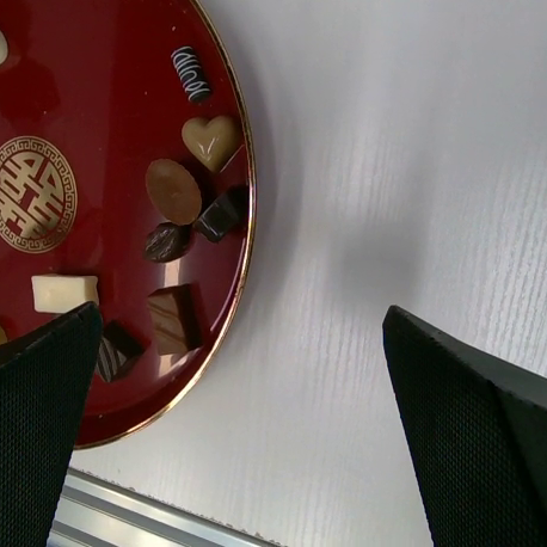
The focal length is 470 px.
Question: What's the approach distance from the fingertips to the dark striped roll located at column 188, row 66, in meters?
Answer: 0.136 meters

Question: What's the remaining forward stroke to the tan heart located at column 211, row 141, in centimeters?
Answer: 10.8 centimeters

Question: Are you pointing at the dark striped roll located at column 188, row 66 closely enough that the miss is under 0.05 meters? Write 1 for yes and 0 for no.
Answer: 1

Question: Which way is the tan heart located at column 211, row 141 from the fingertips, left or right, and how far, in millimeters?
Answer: left: 16 millimeters

